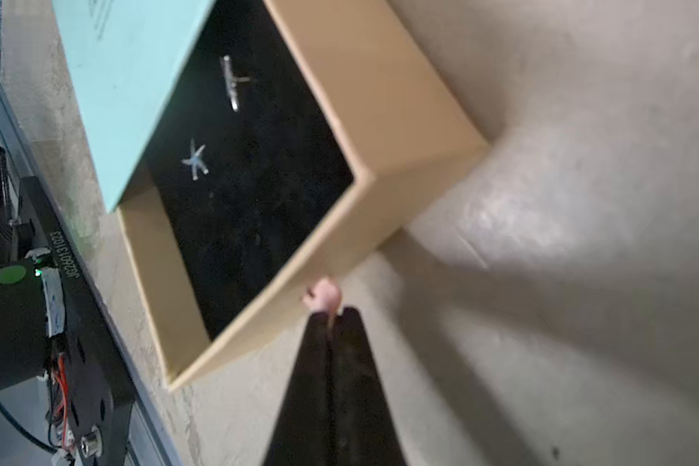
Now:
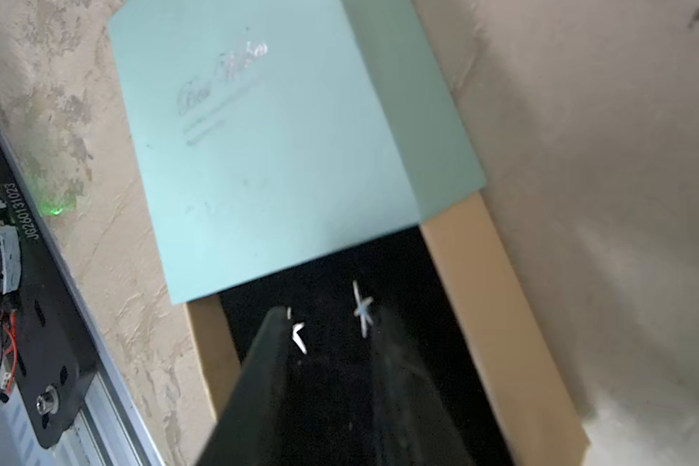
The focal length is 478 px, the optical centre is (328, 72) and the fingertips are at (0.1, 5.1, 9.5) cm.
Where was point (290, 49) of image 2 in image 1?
out of view
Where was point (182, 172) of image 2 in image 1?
[99, 71]
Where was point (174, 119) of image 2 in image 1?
[88, 24]
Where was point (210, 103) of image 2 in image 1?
out of view
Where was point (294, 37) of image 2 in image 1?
out of view
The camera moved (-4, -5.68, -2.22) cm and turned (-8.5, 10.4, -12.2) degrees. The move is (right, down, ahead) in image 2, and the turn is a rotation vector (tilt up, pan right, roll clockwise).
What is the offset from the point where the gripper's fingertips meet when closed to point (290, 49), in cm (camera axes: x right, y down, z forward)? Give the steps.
In image 1: out of view, so can't triangulate
Estimated depth ≈ 11.3 cm
Right of the camera = (x - centre x) * depth / focal length = (290 - 328) * 11.3 / 478 = -0.9 cm
Down from the camera = (y - centre y) * depth / focal length = (49 - 72) * 11.3 / 478 = -0.5 cm
Offset = (right, down, depth) - fingertips = (-0.9, -0.5, 11.3) - (0.1, 5.1, 9.5) = (-1.0, -5.6, 1.8) cm
Would the fingertips close on that exact spot? no
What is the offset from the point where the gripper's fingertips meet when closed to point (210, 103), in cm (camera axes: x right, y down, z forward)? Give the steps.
In image 1: out of view, so can't triangulate
Estimated depth ≈ 13.0 cm
Right of the camera = (x - centre x) * depth / focal length = (210 - 328) * 13.0 / 478 = -3.2 cm
Down from the camera = (y - centre y) * depth / focal length = (103 - 72) * 13.0 / 478 = 0.8 cm
Offset = (right, down, depth) - fingertips = (-3.2, 0.8, 13.0) - (0.1, 5.1, 9.5) = (-3.3, -4.3, 3.5) cm
Would the fingertips close on that exact spot? no
